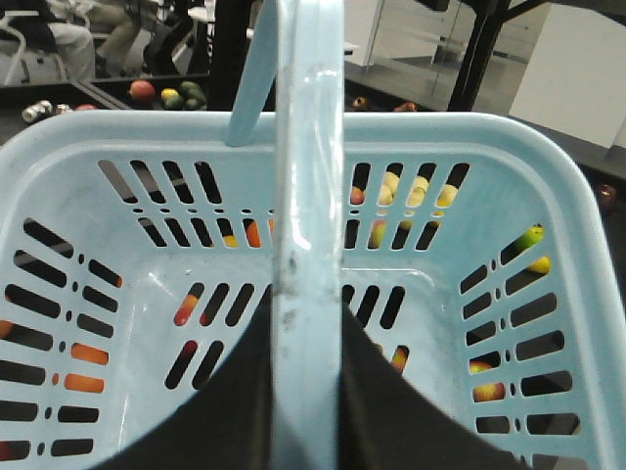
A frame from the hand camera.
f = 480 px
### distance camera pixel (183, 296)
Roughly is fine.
0.34 metres.

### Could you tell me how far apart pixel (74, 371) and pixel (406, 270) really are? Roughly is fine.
0.22 metres.

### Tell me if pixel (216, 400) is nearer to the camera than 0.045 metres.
No.

